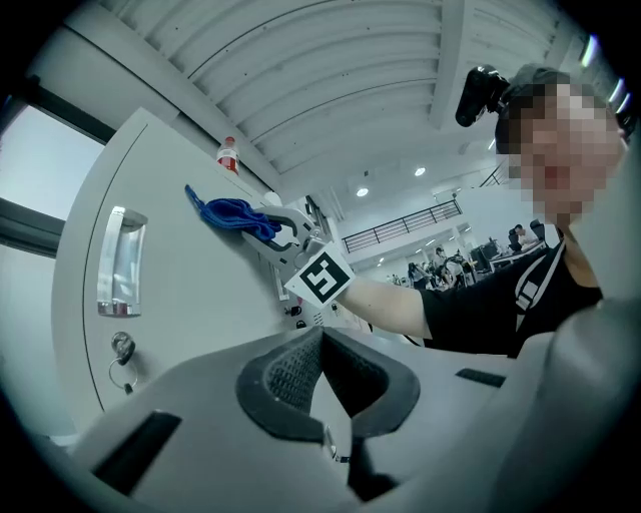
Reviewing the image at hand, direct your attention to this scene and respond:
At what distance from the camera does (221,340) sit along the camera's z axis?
0.158m

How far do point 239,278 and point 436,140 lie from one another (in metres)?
1.976

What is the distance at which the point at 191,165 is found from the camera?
179 mm

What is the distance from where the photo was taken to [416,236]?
18.870ft

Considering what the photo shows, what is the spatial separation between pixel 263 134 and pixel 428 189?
6.892 metres

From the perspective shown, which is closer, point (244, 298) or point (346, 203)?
point (244, 298)

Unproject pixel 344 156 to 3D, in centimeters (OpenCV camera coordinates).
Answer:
(23.1, -98.6, 134.3)

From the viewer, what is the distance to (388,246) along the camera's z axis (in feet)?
19.953

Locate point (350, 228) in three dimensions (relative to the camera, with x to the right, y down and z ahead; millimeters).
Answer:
(1282, -1175, 6512)

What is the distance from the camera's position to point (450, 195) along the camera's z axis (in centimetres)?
521.1

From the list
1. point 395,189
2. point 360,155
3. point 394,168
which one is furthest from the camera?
point 395,189

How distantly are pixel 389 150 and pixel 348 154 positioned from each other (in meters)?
0.407

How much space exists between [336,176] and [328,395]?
5.264 feet

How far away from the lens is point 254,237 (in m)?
0.233

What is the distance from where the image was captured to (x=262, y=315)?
0.818ft

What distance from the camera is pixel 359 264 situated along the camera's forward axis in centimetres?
658.6

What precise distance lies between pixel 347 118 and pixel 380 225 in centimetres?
556.0

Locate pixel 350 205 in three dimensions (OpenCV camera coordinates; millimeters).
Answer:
(1195, -2040, 5960)

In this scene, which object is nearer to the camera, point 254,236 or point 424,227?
point 254,236

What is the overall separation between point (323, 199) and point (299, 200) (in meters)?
2.857

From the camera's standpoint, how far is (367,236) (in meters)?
6.370

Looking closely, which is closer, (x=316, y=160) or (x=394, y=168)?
(x=316, y=160)

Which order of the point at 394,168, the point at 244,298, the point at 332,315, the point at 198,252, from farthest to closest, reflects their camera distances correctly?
the point at 394,168 → the point at 332,315 → the point at 244,298 → the point at 198,252
